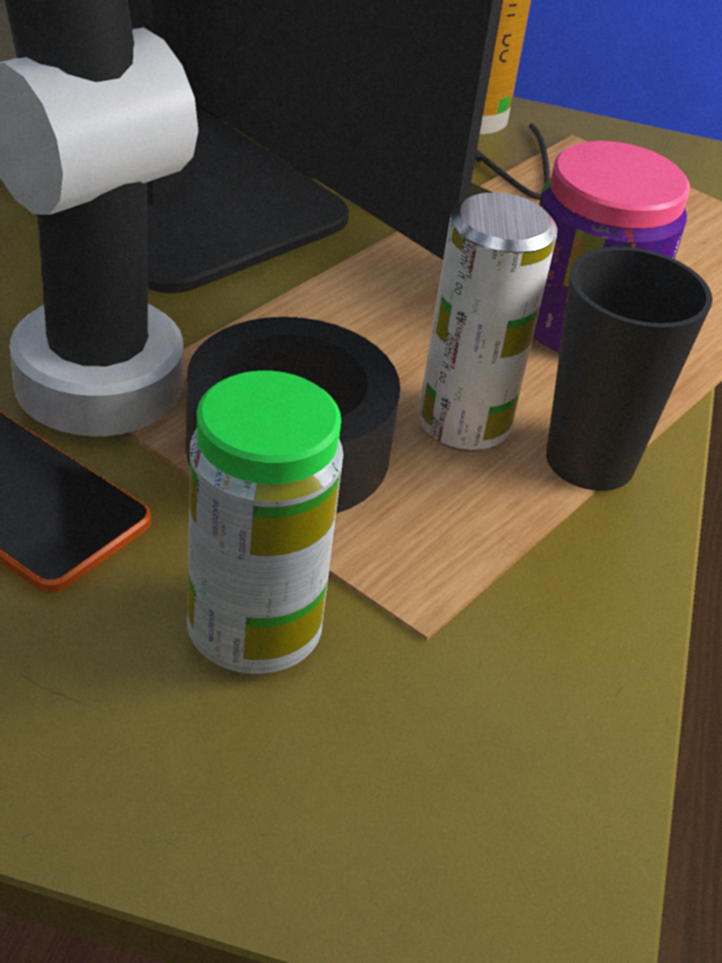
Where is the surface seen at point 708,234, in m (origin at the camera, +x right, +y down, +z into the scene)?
(0.246, -0.175, 0.917)

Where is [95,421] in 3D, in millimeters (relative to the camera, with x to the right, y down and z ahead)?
(-139, -31, 677)

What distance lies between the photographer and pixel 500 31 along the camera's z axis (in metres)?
0.950

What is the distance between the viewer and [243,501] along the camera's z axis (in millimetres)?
508

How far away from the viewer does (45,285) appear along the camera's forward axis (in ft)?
2.157

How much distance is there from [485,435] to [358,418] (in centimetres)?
8.7

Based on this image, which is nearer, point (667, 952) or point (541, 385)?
point (541, 385)

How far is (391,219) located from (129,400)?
0.593 feet

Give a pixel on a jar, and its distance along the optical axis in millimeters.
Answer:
[261, 519], 513 millimeters

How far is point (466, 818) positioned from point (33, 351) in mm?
332

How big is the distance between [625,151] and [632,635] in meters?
0.303

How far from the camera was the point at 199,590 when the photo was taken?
1.828ft

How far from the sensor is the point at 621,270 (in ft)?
2.200

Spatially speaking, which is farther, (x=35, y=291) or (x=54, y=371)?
(x=35, y=291)

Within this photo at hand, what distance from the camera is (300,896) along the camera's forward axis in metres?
0.504

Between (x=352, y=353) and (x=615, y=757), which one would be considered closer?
(x=615, y=757)

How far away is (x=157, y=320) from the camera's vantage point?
0.713 m

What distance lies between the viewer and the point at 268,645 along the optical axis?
565 millimetres
